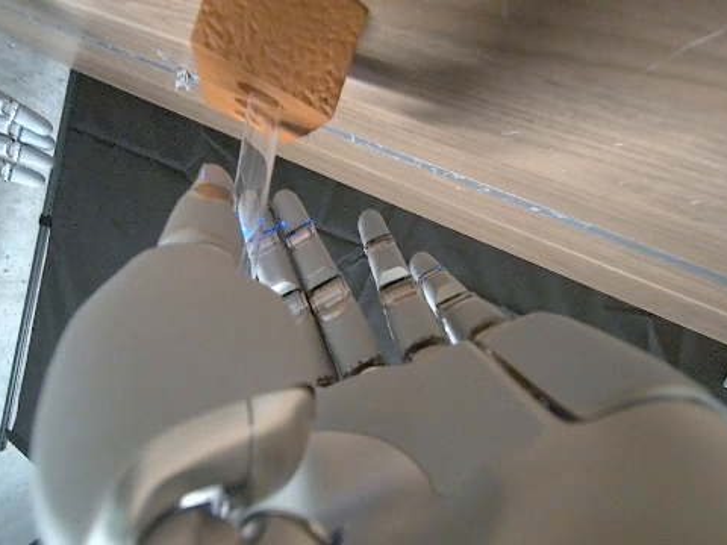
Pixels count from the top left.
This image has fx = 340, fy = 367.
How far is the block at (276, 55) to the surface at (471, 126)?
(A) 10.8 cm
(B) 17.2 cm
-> A
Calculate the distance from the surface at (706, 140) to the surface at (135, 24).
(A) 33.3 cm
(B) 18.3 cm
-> A
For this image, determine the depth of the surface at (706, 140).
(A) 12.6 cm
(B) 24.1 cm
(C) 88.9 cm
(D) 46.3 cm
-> A
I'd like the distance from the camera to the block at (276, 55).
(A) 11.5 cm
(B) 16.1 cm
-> A
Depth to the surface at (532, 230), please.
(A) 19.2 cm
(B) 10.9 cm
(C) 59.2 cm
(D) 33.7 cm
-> D
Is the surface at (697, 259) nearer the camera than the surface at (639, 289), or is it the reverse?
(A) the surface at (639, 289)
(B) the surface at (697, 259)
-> B
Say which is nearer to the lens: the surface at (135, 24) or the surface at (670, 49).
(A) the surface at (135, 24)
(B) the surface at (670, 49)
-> B
